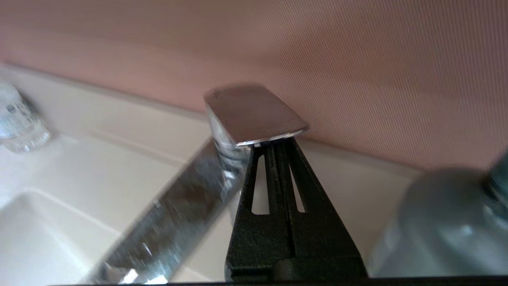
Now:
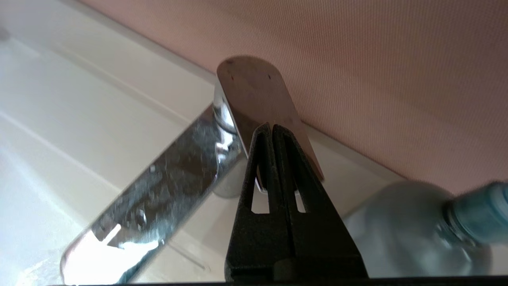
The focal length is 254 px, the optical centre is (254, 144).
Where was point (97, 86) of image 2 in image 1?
[124, 156]
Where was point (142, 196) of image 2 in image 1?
[147, 231]
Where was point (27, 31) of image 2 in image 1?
[70, 125]
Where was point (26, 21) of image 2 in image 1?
[69, 116]
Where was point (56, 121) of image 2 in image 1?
[89, 193]
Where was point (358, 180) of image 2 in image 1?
[390, 190]
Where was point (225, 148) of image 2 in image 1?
[228, 173]
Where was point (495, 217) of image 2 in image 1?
out of view
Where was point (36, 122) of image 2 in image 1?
[73, 197]
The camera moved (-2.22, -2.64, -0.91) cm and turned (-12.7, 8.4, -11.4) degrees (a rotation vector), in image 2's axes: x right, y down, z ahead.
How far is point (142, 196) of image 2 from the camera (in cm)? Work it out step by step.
Match in image 1: (147, 231)
Lens distortion: small
Without the rotation = (147, 231) rotated by (12.7, -8.4, 11.4) degrees = (95, 149)
Parallax in x = 95 - 142 = -47 px
Pixels from centre = 95 - 254 = -159 px
Depth = (focal length * move right - pixels from centre * move ahead) / parallax = (254 * (-2.22) - (-159) * (-0.91)) / (-47) = (-563.88 - 144.69) / (-47) = -708.57 / (-47) = 15.1 cm
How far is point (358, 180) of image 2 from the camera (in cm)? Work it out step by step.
Match in image 1: (390, 190)
Lens distortion: small
Without the rotation = (390, 190) rotated by (12.7, -8.4, 11.4) degrees = (338, 153)
Parallax in y = 153 - 180 = -27 px
Pixels from centre = 153 - 144 = 9 px
Depth = (focal length * move down - pixels from centre * move ahead) / parallax = (254 * (-2.64) - 9 * (-0.91)) / (-27) = (-670.56 - (-8.19)) / (-27) = -662.37 / (-27) = 24.5 cm
